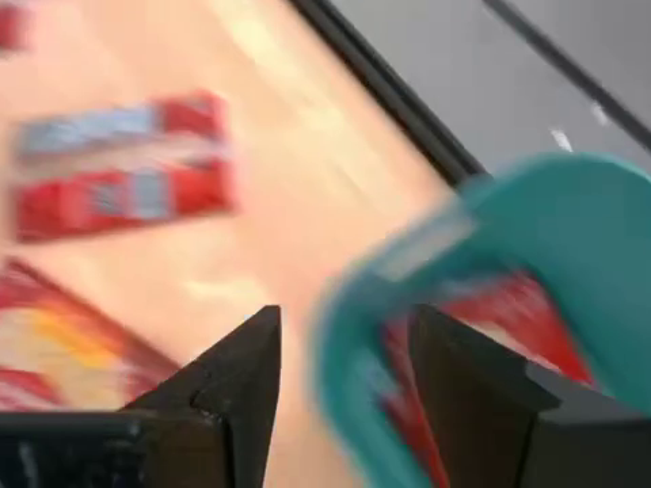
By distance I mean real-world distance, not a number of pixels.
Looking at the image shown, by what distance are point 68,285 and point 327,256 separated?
0.177m

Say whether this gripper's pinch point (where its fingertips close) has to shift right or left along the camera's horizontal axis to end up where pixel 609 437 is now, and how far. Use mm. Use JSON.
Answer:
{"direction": "right", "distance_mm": 26}

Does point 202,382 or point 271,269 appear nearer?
point 202,382

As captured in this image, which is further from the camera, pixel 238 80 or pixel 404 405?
pixel 238 80

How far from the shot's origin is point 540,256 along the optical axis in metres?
0.271

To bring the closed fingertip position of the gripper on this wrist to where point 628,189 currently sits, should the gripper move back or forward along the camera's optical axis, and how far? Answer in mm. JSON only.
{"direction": "forward", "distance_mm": 95}

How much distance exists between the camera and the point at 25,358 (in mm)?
258

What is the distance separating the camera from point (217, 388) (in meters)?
0.064

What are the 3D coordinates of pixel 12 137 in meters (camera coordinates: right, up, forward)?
(-0.244, 0.083, 0.327)

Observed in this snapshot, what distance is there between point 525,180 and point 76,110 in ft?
1.078

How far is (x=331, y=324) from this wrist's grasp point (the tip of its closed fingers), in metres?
0.074

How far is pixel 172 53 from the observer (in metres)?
0.366

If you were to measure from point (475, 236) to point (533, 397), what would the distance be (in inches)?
7.73

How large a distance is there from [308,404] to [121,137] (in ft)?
0.777

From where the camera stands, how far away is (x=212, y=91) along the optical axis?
0.353 metres

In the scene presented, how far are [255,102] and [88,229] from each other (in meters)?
0.160

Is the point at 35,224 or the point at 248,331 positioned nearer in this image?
the point at 248,331

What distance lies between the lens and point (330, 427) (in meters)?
0.262

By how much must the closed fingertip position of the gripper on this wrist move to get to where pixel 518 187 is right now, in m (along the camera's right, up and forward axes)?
(0.087, 0.046, 0.103)

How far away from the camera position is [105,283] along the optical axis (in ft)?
0.945

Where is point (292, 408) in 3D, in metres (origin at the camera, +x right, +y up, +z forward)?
(-0.021, -0.100, 0.265)

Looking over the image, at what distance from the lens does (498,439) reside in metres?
0.068

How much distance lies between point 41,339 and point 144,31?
26.9 centimetres

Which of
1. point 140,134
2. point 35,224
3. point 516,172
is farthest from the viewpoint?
point 140,134

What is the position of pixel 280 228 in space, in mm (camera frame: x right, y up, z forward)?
(-33, 11, 310)

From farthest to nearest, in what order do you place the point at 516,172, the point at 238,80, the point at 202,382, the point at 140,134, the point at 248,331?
the point at 238,80, the point at 140,134, the point at 516,172, the point at 248,331, the point at 202,382

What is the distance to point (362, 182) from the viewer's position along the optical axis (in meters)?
0.327
